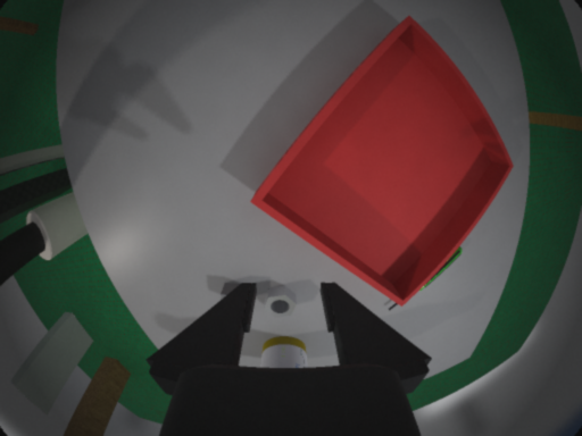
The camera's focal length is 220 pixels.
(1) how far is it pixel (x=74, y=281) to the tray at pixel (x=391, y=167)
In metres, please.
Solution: 2.524 m
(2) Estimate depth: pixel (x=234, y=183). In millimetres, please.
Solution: 200 mm
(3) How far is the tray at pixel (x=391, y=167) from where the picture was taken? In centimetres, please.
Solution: 19.5 cm
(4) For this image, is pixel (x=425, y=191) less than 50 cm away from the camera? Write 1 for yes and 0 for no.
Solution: 1
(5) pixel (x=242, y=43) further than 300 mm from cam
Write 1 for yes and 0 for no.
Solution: 0
